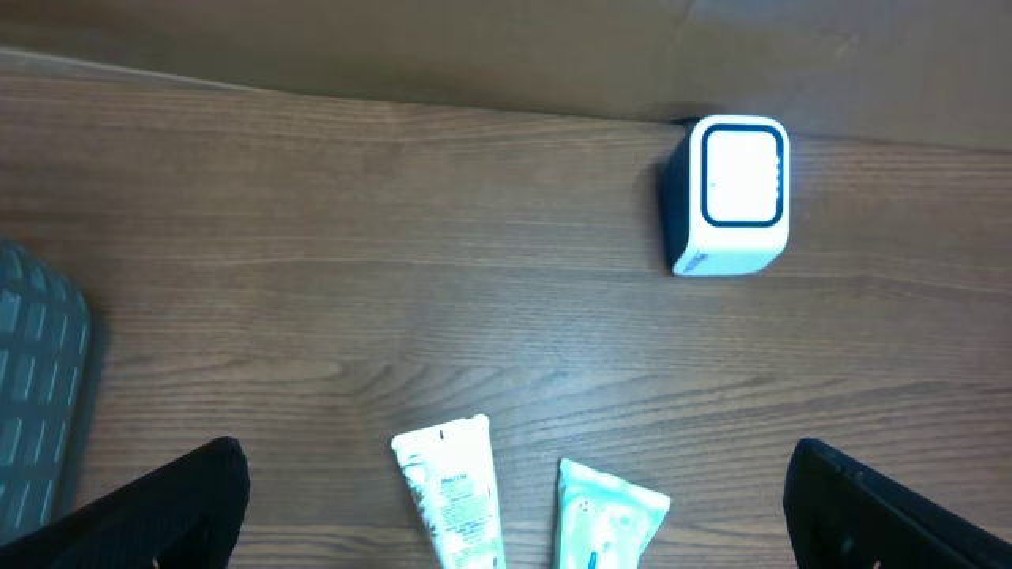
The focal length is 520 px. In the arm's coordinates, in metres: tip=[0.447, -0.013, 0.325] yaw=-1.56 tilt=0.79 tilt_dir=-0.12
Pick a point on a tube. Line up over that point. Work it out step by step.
Tube: pixel (445, 451)
Going straight down, the gripper lands at: (452, 461)
Gap right in the image ≈ -0.006 m
Gap up in the image ≈ 0.007 m
Image right, in the arm's axes = (cos(yaw), sin(yaw)) = (cos(-1.56), sin(-1.56)) = (0.011, -1.000)
Image up, in the arm's axes = (-sin(yaw), cos(yaw)) = (1.000, 0.011)
Move = gap right · image right + gap up · image up = -0.006 · (0.011, -1.000) + 0.007 · (1.000, 0.011) = (0.007, 0.006) m
Target = tip + move = (0.447, -0.013) + (0.007, 0.006) = (0.454, -0.007) m
Length of the move = √(0.007² + 0.006²) = 0.009 m
Lined up to begin with (within 0.02 m)? 0.009 < 0.02, so yes
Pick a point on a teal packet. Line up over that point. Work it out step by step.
Teal packet: pixel (612, 512)
Going straight down, the gripper lands at: (452, 461)
Gap right in the image ≈ 0.122 m
Gap up in the image ≈ -0.037 m
Image right, in the arm's axes = (cos(yaw), sin(yaw)) = (cos(-1.56), sin(-1.56)) = (0.011, -1.000)
Image up, in the arm's axes = (-sin(yaw), cos(yaw)) = (1.000, 0.011)
Move = gap right · image right + gap up · image up = 0.122 · (0.011, -1.000) + (-0.037) · (1.000, 0.011) = (-0.036, -0.122) m
Target = tip + move = (0.447, -0.013) + (-0.036, -0.122) = (0.411, -0.135) m
Length of the move = √((-0.036)² + (-0.122)²) = 0.127 m
Lined up to begin with (within 0.02 m)? 0.127 ≥ 0.02, so no
